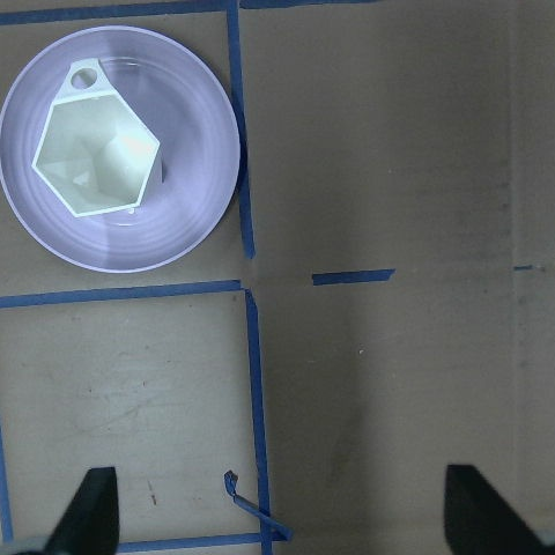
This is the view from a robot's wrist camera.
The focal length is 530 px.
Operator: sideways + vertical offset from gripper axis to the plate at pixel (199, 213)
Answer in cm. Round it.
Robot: Move the gripper 5cm to the left and 8cm up.
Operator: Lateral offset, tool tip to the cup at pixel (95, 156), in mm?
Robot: Probably 136mm to the left.
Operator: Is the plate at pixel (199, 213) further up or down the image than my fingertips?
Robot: In the image, the plate at pixel (199, 213) appears further up.
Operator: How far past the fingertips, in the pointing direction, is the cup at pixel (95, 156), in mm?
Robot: Around 303mm forward.
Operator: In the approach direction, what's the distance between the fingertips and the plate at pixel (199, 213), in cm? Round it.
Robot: Around 31cm to go.
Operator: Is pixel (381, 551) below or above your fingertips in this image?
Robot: Pixel (381, 551) appears below the fingertips in the image.
